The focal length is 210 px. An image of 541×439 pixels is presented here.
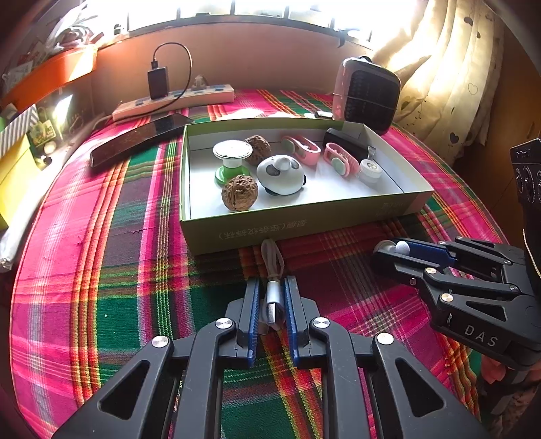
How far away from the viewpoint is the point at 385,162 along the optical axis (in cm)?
23.2

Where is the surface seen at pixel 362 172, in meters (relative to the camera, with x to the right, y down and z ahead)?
(0.102, -0.063, 0.208)

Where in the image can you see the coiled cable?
[273,297]

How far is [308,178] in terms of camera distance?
0.205 m

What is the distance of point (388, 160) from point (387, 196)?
0.380 ft

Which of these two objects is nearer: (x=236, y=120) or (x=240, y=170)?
(x=240, y=170)

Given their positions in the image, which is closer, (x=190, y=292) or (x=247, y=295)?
(x=247, y=295)

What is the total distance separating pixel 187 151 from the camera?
7.54 inches

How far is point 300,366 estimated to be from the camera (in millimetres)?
66

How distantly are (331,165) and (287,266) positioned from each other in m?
0.145

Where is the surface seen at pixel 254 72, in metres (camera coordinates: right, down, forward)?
(-0.043, -0.416, 0.436)

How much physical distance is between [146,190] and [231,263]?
0.393 feet

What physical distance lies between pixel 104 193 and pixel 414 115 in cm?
90.5

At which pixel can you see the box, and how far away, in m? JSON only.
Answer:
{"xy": [304, 226], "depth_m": 0.146}

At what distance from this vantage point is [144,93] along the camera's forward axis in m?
0.387

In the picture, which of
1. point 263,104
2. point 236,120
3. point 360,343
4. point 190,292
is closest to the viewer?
point 360,343

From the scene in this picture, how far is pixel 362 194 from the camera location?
0.202m

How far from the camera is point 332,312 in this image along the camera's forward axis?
123 millimetres

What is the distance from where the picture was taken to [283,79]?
1.529 feet
